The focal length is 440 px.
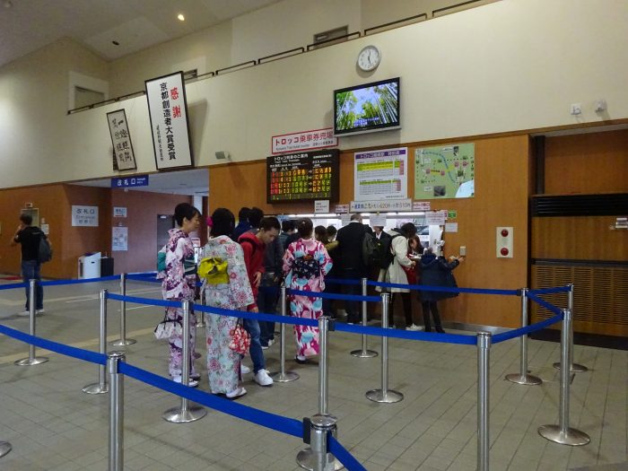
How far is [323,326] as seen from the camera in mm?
2736

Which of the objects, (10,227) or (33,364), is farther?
(10,227)

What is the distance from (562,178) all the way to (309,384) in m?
4.61

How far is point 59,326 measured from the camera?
656 centimetres

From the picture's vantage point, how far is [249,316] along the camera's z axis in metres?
3.23

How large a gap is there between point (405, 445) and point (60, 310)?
709cm

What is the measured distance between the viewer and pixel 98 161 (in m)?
11.7

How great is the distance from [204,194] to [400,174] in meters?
9.78

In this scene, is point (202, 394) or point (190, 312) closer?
point (202, 394)

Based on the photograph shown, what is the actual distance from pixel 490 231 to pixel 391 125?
2186 millimetres

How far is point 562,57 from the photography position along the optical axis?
5578 millimetres

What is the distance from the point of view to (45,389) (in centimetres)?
398

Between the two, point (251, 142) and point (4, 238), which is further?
point (4, 238)

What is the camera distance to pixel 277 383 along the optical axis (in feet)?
13.6

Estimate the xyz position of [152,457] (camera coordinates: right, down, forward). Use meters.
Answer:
(-1.03, 1.42, 2.77)

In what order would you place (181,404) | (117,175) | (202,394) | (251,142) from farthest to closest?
(117,175)
(251,142)
(181,404)
(202,394)

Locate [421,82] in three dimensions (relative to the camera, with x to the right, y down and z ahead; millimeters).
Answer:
(1625, -2312, 6605)

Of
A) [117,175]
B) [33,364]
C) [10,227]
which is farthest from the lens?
[10,227]

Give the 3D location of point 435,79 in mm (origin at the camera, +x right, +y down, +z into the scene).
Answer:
(1809, -2323, 6484)

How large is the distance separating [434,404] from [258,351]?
63.5 inches

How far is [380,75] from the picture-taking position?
6.99 meters

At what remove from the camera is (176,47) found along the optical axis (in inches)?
463

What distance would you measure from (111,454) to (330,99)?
258 inches
